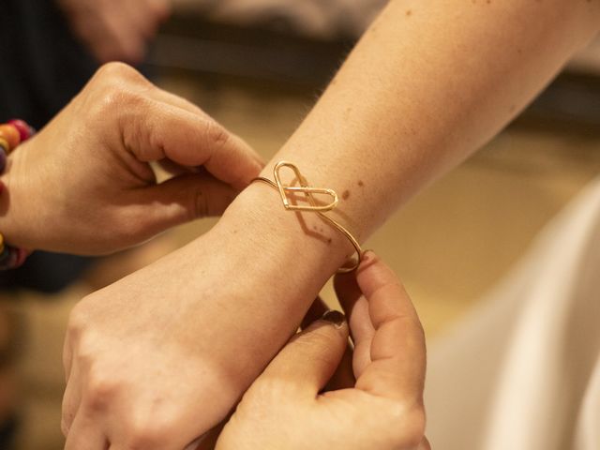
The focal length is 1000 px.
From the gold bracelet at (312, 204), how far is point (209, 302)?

Best guess: 0.06 m.

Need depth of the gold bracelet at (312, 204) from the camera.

About 0.42 m.

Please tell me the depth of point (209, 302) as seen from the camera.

Maybe 0.40 m.

